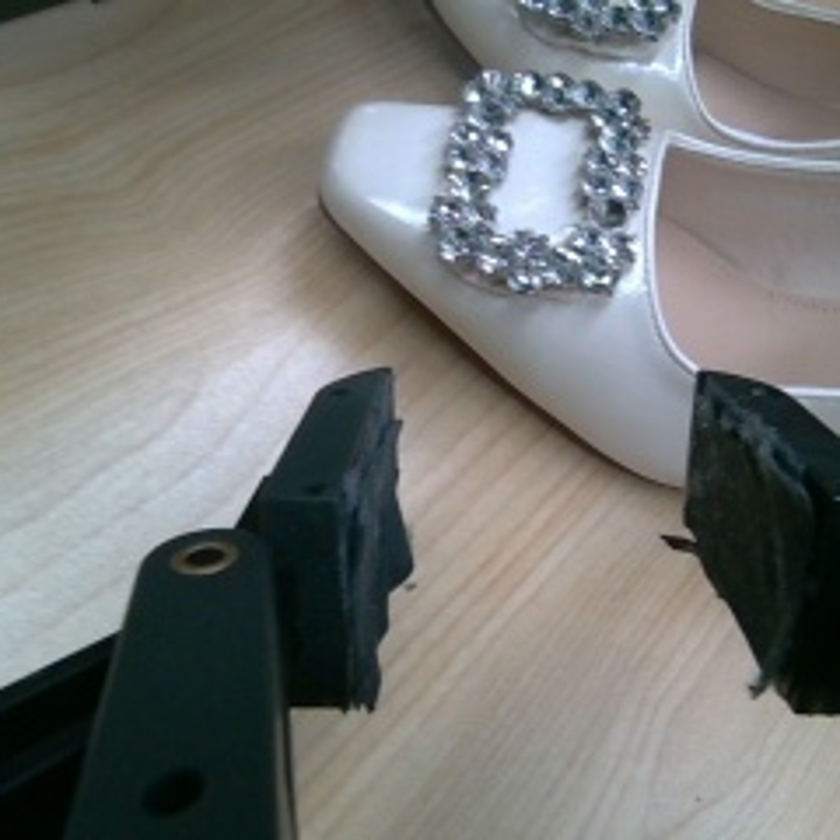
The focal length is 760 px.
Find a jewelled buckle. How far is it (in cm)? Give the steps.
Pixel: (512, 260)
Opposite edges: (446, 169), (637, 198)
Size in pixels = √((637 - 446)² + (198 - 169)²) = 193 px
Actual size ≈ 3.9 cm
Depth = focal length · actual size / size in pixels = 760 · 3.9 / 193 = 15.4 cm
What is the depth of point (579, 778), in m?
0.155
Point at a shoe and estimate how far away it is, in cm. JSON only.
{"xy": [775, 78], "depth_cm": 24.6}
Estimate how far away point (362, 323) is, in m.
0.176
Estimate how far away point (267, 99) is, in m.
0.191
